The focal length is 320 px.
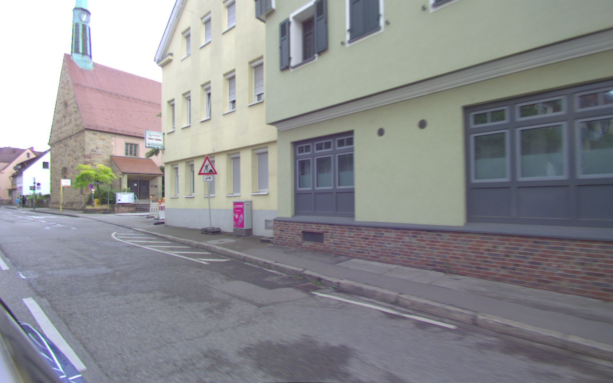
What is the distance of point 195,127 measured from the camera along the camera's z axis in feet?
44.6

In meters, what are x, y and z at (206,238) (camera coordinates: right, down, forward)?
(-3.37, 1.66, 11.28)

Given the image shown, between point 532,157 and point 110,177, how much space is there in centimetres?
3559

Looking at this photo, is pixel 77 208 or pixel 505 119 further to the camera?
pixel 77 208

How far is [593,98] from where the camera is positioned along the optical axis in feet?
15.3

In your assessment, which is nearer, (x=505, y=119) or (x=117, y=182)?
(x=505, y=119)

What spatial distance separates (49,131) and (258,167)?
4730 centimetres

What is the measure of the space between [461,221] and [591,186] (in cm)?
179

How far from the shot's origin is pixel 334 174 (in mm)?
7851

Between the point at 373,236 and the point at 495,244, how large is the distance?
231 cm

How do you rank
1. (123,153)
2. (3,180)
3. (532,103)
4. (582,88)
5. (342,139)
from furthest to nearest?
(3,180)
(123,153)
(342,139)
(532,103)
(582,88)

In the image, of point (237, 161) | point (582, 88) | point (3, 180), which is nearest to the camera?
point (582, 88)

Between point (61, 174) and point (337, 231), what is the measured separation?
44.3 meters

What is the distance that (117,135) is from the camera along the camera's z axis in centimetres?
3827

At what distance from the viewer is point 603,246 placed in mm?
4249

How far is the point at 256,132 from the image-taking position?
10788mm

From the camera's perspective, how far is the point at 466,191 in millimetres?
5574

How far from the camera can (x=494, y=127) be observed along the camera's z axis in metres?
5.38

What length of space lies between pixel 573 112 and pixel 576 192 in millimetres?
1145

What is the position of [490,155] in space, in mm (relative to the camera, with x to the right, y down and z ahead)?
(3387, -607, 5703)

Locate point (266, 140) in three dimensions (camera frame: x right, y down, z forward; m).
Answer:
(-1.16, -1.60, 10.48)

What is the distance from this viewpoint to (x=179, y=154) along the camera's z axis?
14538mm

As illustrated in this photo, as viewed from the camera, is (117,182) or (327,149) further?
(117,182)
